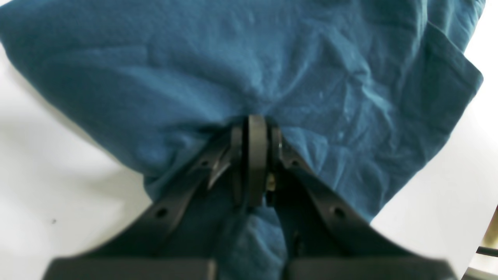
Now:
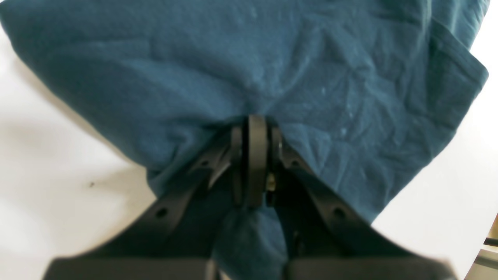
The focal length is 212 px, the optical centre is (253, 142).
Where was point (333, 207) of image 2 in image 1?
on the gripper
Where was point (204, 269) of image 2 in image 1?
on the gripper
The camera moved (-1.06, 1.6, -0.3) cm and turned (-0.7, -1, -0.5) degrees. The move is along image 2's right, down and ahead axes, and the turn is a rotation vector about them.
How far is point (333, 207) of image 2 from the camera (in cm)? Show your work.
Match in image 1: it moves with the camera, so can't triangulate
Estimated depth ~ 6.4 cm
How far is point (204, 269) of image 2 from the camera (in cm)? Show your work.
Match in image 1: it moves with the camera, so can't triangulate
Estimated depth ~ 4.0 cm
